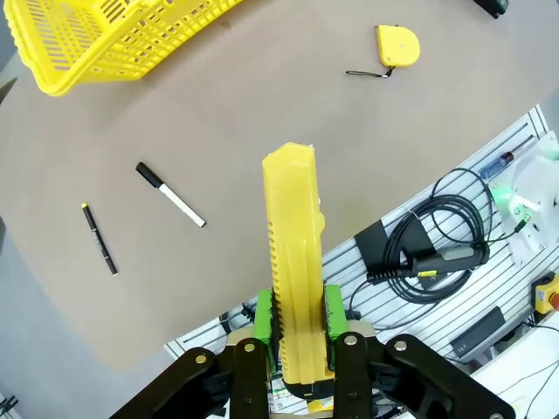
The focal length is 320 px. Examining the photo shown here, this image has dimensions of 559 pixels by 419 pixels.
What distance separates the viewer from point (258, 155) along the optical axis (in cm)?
43.4

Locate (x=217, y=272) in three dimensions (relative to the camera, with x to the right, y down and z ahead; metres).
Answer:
(-0.093, 0.094, 0.479)

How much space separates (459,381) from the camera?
73 mm

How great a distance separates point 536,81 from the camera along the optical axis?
0.367 metres

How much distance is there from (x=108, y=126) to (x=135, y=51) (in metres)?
0.168

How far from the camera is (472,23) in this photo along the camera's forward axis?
1.182 feet

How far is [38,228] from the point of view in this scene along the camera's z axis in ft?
1.616

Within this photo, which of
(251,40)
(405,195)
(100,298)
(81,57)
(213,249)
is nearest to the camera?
(81,57)

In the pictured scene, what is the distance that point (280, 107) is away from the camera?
417mm

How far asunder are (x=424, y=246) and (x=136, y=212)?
53.0cm

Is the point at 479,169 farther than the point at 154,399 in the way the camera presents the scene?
Yes

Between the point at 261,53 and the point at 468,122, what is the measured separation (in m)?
0.319

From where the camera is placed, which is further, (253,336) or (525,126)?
(525,126)

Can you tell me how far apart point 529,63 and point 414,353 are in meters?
0.551

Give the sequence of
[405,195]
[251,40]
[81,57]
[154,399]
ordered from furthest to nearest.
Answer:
[405,195]
[251,40]
[81,57]
[154,399]

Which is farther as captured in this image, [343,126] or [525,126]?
[525,126]

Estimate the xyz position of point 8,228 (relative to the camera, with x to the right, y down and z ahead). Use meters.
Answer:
(-0.579, 0.035, 0.502)

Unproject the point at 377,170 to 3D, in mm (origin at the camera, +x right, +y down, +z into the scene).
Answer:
(140, -58, 426)

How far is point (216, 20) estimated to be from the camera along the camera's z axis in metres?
0.393

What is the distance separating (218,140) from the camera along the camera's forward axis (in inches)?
17.05

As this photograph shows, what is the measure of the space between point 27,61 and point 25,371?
296.8 centimetres

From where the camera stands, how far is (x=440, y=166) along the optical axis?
1.369 ft

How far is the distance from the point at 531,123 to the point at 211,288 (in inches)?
28.95
